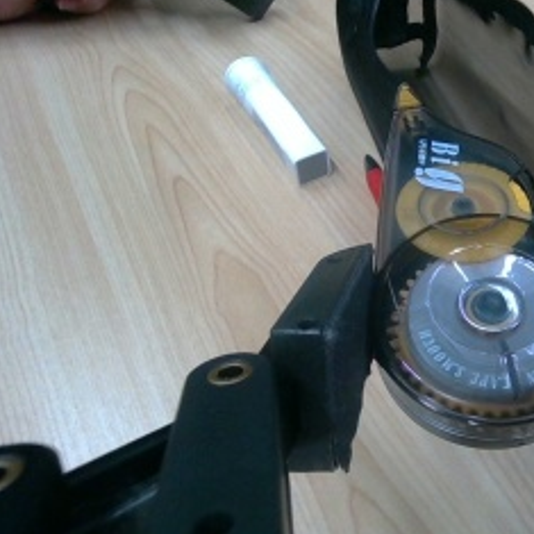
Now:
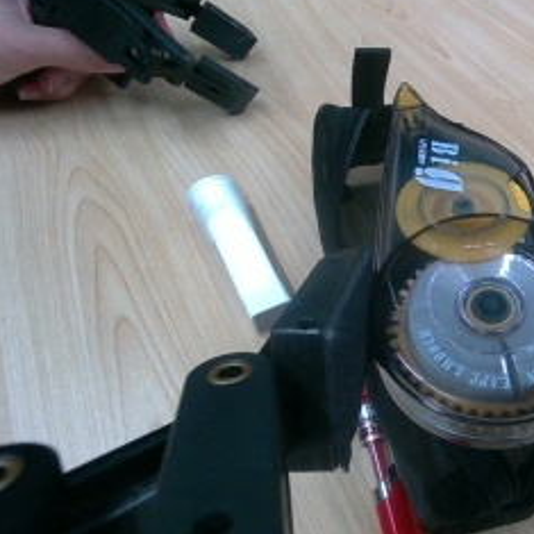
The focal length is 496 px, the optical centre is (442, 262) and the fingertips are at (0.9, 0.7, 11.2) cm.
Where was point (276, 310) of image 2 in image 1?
[315, 158]
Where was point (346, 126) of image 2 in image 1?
[366, 5]
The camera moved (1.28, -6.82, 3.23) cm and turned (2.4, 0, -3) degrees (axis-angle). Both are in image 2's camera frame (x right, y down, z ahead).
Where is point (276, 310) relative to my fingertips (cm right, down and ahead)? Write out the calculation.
Same point in image 1: (315, 158)
Lens distortion: small
With the camera's turn undone = (315, 158) rotated by (-2.4, 0, 3) degrees = (321, 173)
Disparity in y = 173 - 310 = -137 px
Pixels from centre = 173 - 262 = -89 px
Depth = (focal length * move down - pixels from centre * move ahead) / disparity = (496 * (-6.82) - (-89) * 3.23) / (-137) = (-3382.72 - (-287.47)) / (-137) = -3095.25 / (-137) = 22.6 cm
Right of the camera = (x - centre x) * depth / focal length = (276 - 442) * 22.6 / 496 = -7.6 cm
Down from the camera = (y - centre y) * depth / focal length = (310 - 262) * 22.6 / 496 = 2.2 cm
Offset = (right, down, depth) - fingertips = (-7.6, 2.2, 22.6) - (0.9, 0.7, 11.2) = (-8.5, 1.5, 11.4) cm
Between the fingers? no
